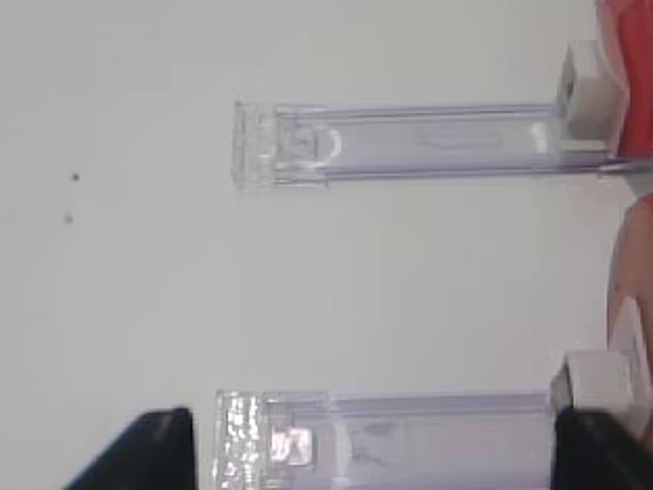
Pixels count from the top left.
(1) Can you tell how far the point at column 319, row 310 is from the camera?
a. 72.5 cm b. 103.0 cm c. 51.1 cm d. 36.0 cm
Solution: d
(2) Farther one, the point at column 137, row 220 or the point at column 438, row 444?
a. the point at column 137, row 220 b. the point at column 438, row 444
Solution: a
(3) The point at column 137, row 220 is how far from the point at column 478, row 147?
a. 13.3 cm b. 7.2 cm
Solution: a
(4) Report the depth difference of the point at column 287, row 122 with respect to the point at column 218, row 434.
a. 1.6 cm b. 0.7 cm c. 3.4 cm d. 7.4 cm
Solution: d
